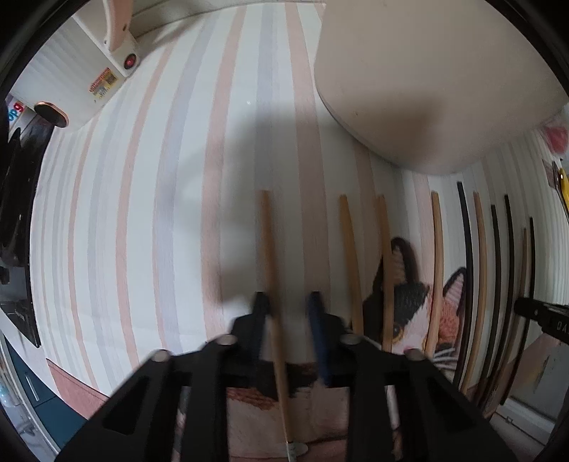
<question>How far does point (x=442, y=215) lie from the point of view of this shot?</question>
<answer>13.2 cm</answer>
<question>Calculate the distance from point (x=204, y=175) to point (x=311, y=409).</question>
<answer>18.3 cm</answer>
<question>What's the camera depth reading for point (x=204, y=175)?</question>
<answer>13.6 cm</answer>
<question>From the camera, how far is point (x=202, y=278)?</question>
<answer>13.0 cm</answer>
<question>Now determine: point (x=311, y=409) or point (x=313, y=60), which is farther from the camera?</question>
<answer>Point (x=313, y=60)</answer>
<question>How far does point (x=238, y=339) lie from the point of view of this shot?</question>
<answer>7.9 cm</answer>
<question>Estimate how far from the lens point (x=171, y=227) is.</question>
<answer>13.3 cm</answer>
